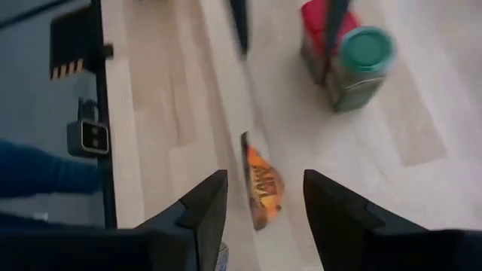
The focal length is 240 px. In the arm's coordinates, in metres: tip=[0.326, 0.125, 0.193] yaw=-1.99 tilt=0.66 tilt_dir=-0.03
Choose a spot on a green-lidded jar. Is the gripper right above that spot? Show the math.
Green-lidded jar: pixel (362, 63)
Spot straight below the gripper: (298, 190)
Error right in the image ~ 0.066 m
Error up in the image ~ 0.100 m
Image right, in the arm's axes = (cos(yaw), sin(yaw)) = (cos(-1.99), sin(-1.99)) = (-0.407, -0.913)
Image up, in the arm's axes = (-sin(yaw), cos(yaw)) = (0.913, -0.407)
Move = error right * image right + error up * image up = 0.066 * (-0.407, -0.913) + 0.100 * (0.913, -0.407) = (0.064, -0.101) m
Target = tip + move = (0.326, 0.125) + (0.064, -0.101) = (0.390, 0.024) m
Length of the move = sqrt(0.064**2 + (-0.101)**2) = 0.120 m
Lined up (within 0.02 m)? 0.120 >= 0.02, so no
